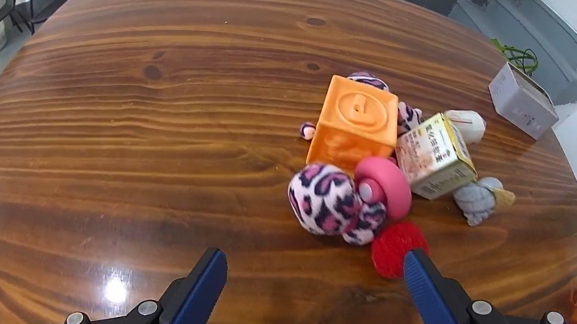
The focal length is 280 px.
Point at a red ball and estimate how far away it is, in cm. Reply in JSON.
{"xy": [396, 247], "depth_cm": 16.7}
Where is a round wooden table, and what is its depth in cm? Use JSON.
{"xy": [174, 129], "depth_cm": 21.2}
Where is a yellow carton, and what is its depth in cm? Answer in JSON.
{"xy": [437, 155], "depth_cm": 19.2}
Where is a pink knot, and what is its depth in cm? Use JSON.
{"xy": [385, 186], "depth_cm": 16.5}
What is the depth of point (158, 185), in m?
0.18
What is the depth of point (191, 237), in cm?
17.3
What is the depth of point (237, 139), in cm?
22.1
